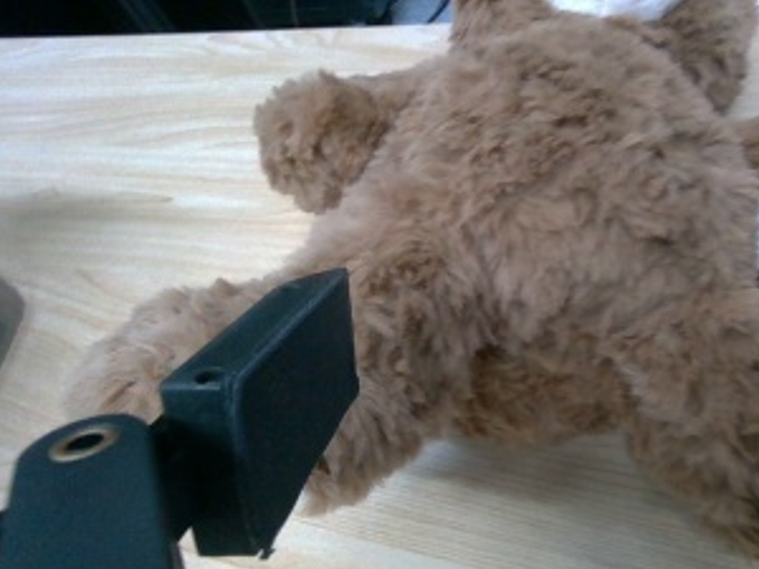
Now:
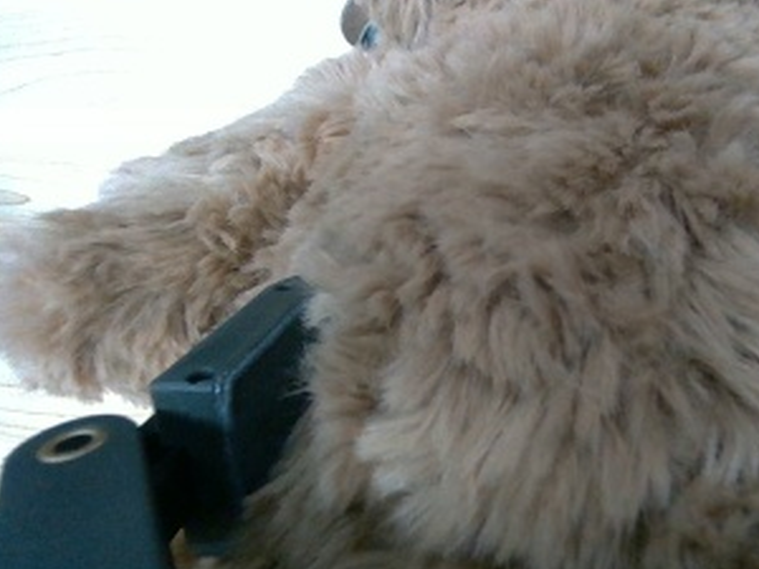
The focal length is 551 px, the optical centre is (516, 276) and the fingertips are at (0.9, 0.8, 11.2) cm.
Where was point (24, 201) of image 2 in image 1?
[168, 199]
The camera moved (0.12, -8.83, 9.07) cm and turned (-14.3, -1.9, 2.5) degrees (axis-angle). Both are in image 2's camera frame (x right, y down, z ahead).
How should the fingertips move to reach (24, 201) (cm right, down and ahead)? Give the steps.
Same point in image 1: (168, 199)
Lens distortion: small
With the camera's turn undone = (168, 199) rotated by (14.3, 1.9, -2.5) degrees = (165, 70)
Shift in x = 165 - 24 = 141 px
Pixels from centre = 165 - 516 = -351 px
Depth = (focal length * move right - pixels from centre * move ahead) / shift = (551 * 0.12 - (-351) * 9.07) / 141 = (66.12 - (-3183.57)) / 141 = 3249.69 / 141 = 23.0 cm
Right of the camera: about -20.8 cm
Down from the camera: about -3.2 cm
Offset = (right, down, depth) - fingertips = (-20.8, -3.2, 23.0) - (0.9, 0.8, 11.2) = (-21.7, -4.0, 11.8) cm
Between the fingers? no
